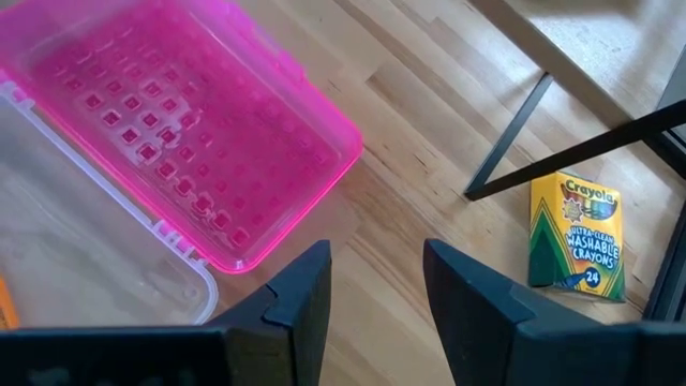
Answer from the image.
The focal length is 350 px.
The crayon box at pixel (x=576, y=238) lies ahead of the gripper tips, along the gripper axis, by sixteen centimetres.
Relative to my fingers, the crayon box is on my right.
